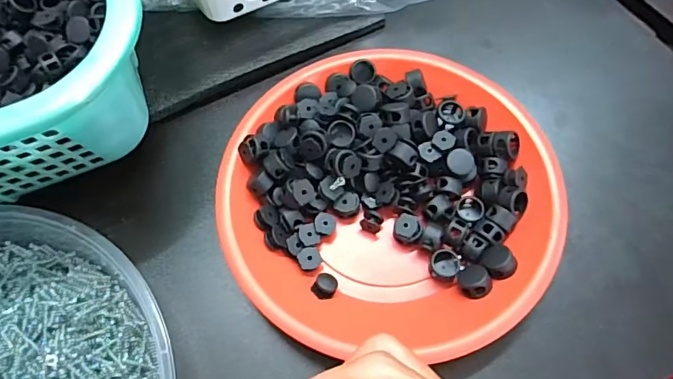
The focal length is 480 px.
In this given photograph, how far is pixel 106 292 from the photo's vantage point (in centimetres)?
27.3

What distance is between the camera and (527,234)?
0.275 metres

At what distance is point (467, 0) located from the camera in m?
0.379

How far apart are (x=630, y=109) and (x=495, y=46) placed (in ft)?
0.334

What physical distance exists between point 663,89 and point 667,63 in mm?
22

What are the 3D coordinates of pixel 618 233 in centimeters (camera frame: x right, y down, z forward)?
(17.0, 2.7, 29.0)

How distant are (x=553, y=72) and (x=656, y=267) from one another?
5.85 inches

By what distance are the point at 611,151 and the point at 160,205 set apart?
1.024 ft

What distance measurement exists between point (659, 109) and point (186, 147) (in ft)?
1.080

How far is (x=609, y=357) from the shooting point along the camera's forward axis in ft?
0.861

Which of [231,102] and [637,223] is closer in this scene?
[637,223]

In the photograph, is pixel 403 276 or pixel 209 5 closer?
pixel 403 276

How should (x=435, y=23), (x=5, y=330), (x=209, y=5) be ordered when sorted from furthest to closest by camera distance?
(x=435, y=23) > (x=209, y=5) > (x=5, y=330)

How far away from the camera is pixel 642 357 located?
0.259 metres

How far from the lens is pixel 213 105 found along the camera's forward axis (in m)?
0.341

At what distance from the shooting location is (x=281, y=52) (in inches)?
13.47

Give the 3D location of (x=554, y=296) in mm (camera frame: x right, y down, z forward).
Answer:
(125, 61, 276)

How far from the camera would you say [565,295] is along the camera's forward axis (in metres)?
0.277

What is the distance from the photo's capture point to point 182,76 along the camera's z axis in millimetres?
332

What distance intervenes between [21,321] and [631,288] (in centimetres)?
33.9

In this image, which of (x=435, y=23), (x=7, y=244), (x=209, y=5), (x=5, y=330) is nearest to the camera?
(x=5, y=330)

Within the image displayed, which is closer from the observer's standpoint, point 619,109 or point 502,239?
point 502,239

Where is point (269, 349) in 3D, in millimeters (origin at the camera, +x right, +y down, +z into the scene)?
(-38, 91, 271)
